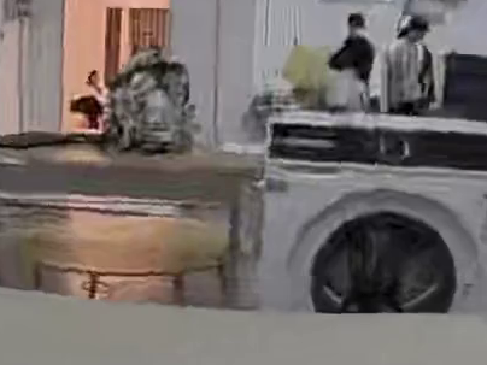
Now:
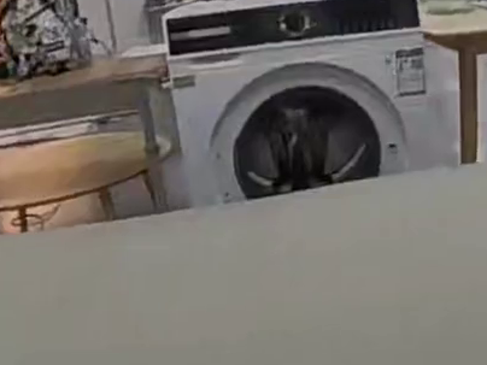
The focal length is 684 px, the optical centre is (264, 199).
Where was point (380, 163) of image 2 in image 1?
[452, 300]
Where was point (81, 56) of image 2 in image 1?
[183, 141]
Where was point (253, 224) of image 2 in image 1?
[318, 337]
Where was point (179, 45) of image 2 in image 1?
[278, 148]
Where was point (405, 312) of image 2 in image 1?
out of view
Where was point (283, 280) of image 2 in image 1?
out of view
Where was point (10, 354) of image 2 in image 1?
out of view
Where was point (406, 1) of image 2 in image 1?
out of view
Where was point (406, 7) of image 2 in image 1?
out of view
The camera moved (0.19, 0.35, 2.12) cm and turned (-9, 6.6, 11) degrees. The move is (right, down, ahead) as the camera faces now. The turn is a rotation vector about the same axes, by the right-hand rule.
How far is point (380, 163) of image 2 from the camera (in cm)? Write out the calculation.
Same point in image 1: (452, 300)
Lens distortion: too large to triangulate
Estimated depth ≈ 161.4 cm
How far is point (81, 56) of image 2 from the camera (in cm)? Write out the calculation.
Same point in image 1: (183, 141)
Lens distortion: too large to triangulate
Estimated depth ≈ 173.0 cm
